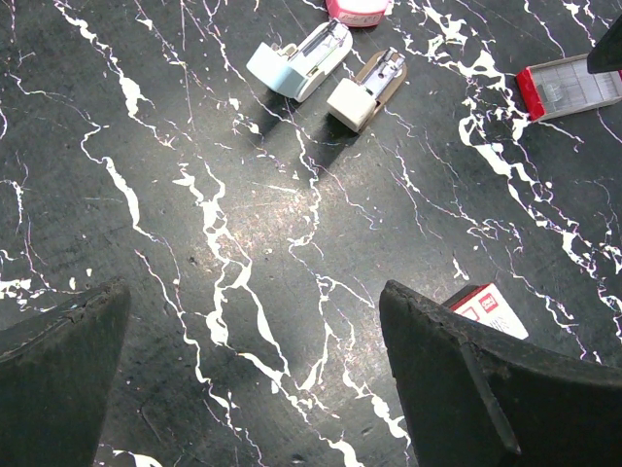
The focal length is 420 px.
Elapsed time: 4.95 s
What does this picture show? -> Dark gripper fingers reach over a black surface with white marble-like veins, where two small staplers and a few small red and white boxes or items are lying.
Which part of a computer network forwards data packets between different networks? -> A router
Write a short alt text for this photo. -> Small staplers and little boxes on a black marble-patterned surface, seen from a gripper's camera.
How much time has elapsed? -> 4.95 seconds
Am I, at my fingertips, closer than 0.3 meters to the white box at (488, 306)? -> yes
